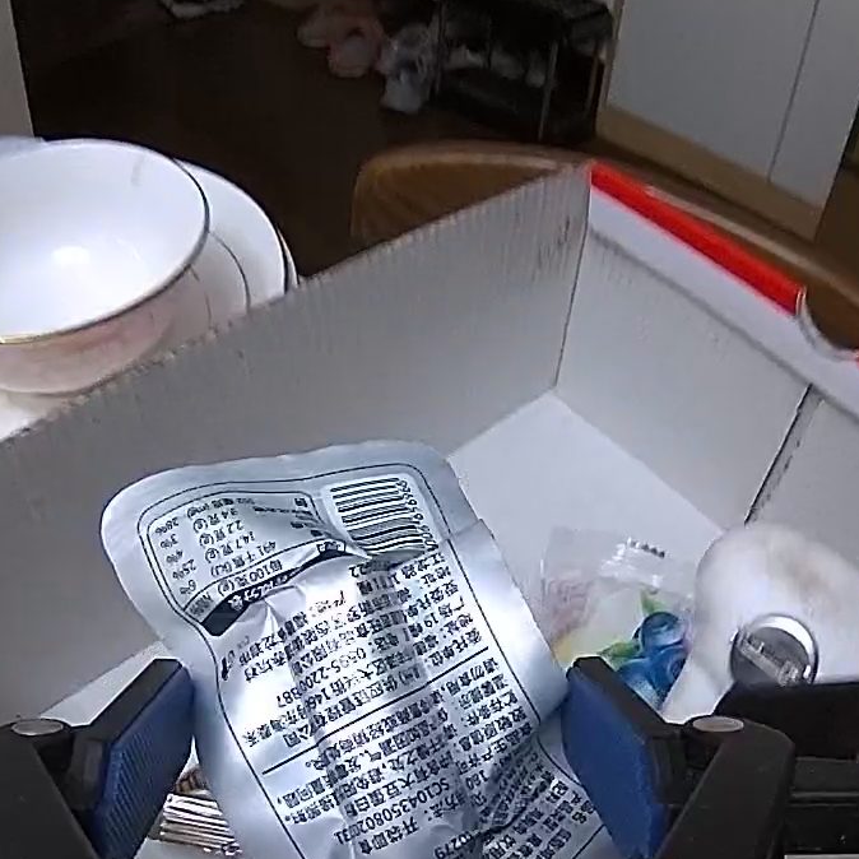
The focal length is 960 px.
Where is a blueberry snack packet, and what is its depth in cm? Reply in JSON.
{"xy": [348, 622], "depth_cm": 14.9}
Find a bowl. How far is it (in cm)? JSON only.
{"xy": [43, 270], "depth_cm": 33.8}
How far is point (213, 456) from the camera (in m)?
0.271
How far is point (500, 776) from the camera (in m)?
0.145
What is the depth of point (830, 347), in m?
0.269
